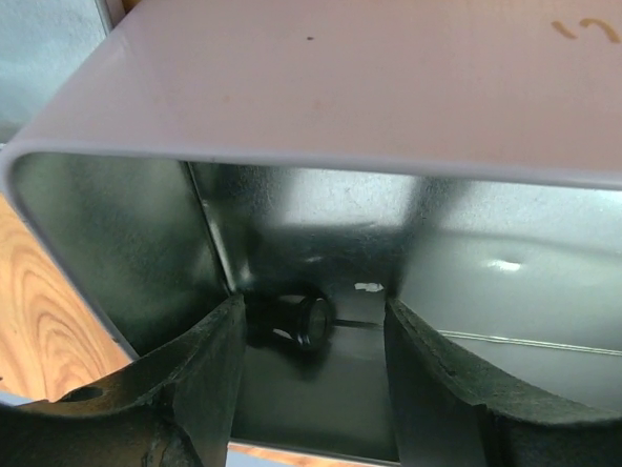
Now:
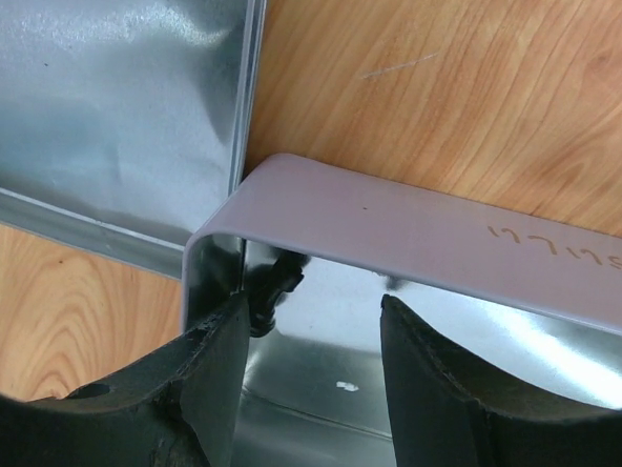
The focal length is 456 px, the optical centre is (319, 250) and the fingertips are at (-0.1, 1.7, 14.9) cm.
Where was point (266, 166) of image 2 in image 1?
[144, 4]
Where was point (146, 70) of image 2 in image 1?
out of view
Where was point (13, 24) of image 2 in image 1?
out of view
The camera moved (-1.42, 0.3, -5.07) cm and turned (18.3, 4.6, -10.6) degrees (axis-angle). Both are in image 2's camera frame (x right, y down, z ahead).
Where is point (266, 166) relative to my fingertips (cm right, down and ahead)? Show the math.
Same point in image 1: (144, 4)
Lens distortion: small
With the camera's turn undone = (144, 4) rotated by (-18.3, -4.6, 10.6) degrees = (156, 137)
Disparity in x = 156 - 266 = -110 px
Pixels from centre = 156 - 319 = -163 px
Depth = (focal length · move right - pixels from centre · move ahead) / disparity = (456 · (-1.42) - (-163) · (-5.07)) / (-110) = (-647.52 - 826.41) / (-110) = -1473.93 / (-110) = 13.4 cm
Right of the camera = (x - centre x) · depth / focal length = (266 - 319) · 13.4 / 456 = -1.6 cm
Down from the camera = (y - centre y) · depth / focal length = (166 - 250) · 13.4 / 456 = -2.5 cm
From the fingertips = (right, down, depth) - fingertips = (-1.6, -2.5, 13.4) - (-0.1, 1.7, 14.9) = (-1.5, -4.2, -1.5) cm
Would the fingertips close on that exact spot? no
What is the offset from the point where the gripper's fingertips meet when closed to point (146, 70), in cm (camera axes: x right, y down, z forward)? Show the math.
Same point in image 1: out of view, so can't triangulate
Depth by eye ≈ 13.7 cm
Right of the camera = (x - centre x) · depth / focal length = (146 - 319) · 13.7 / 456 = -5.2 cm
Down from the camera = (y - centre y) · depth / focal length = (70 - 250) · 13.7 / 456 = -5.4 cm
From the fingertips = (right, down, depth) - fingertips = (-5.2, -5.4, 13.7) - (-0.1, 1.7, 14.9) = (-5.1, -7.1, -1.2) cm
Would the fingertips close on that exact spot? no
